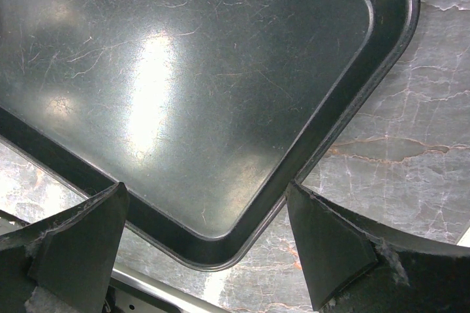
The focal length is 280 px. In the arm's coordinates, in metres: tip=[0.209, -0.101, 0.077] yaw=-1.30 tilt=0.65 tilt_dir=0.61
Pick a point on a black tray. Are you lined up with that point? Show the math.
Black tray: at (187, 98)
Going straight down, the gripper lands at: (230, 154)
Error right in the image ≈ -0.033 m
Error up in the image ≈ 0.041 m
Image right, in the arm's axes = (cos(yaw), sin(yaw)) = (cos(-1.30), sin(-1.30)) = (0.267, -0.964)
Image up, in the arm's axes = (-sin(yaw), cos(yaw)) = (0.964, 0.267)
Move = error right × image right + error up × image up = -0.033 × (0.267, -0.964) + 0.041 × (0.964, 0.267) = (0.031, 0.043) m
New position = tip + move = (0.209, -0.101) + (0.031, 0.043) = (0.240, -0.058) m
Distance to move = √(0.031² + 0.043²) = 0.053 m
Lined up (within 0.02 m)? 0.053 ≥ 0.02, so no
